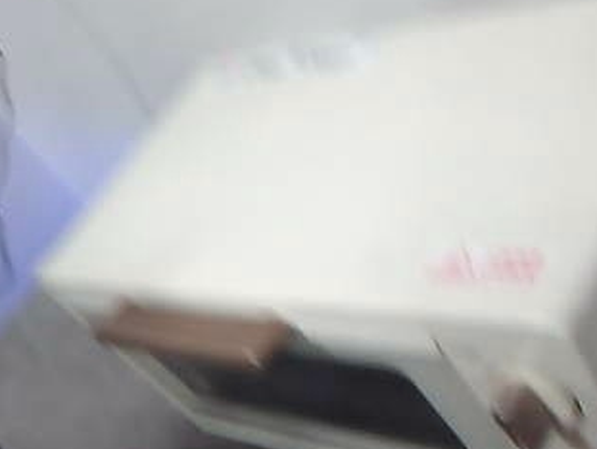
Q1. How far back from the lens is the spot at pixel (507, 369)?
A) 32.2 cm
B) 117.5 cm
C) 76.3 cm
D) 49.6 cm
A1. A

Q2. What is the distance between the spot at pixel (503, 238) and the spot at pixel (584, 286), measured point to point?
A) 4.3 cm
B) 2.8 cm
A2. A

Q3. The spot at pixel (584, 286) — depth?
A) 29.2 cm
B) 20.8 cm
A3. A

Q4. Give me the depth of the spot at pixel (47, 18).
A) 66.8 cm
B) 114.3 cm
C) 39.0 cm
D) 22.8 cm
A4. B

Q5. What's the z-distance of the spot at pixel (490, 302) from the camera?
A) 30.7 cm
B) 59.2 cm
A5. A

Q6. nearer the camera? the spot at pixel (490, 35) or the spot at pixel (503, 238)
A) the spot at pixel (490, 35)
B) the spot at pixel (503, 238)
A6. B

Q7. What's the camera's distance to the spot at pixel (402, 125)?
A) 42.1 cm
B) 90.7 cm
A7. A

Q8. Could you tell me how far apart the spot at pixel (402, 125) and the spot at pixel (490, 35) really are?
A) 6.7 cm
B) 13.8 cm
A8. A

